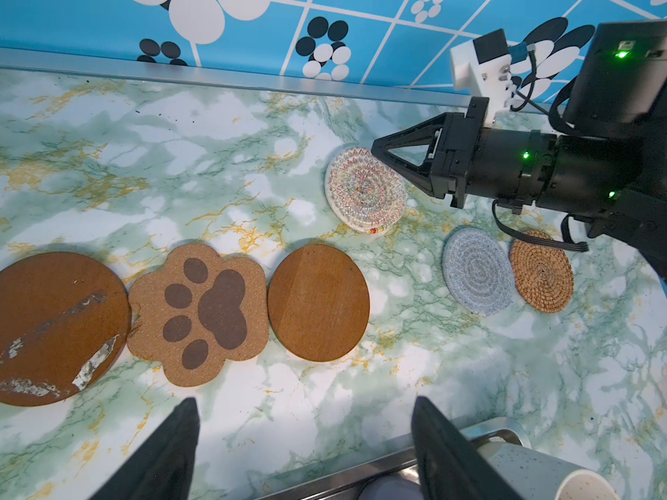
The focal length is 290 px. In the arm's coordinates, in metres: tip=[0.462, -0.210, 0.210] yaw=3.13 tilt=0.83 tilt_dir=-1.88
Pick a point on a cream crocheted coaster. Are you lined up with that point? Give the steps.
Cream crocheted coaster: pixel (363, 194)
Spot straight below the gripper: (235, 371)
Gap right in the image: about 0.137 m
Gap up in the image: about 0.182 m
Image right, in the arm's axes = (cos(yaw), sin(yaw)) = (cos(3.13), sin(3.13)) = (-1.000, 0.012)
Image up, in the arm's axes = (-sin(yaw), cos(yaw)) = (-0.012, -1.000)
Move = gap right * image right + gap up * image up = 0.137 * (-1.000, 0.012) + 0.182 * (-0.012, -1.000) = (-0.139, -0.180) m
Goal = tip + move = (0.462, -0.210) + (-0.139, -0.180) = (0.323, -0.390) m
Length of the move = sqrt((-0.139)^2 + (-0.180)^2) = 0.227 m
Lined up (within 0.02 m)? 0.227 >= 0.02, so no
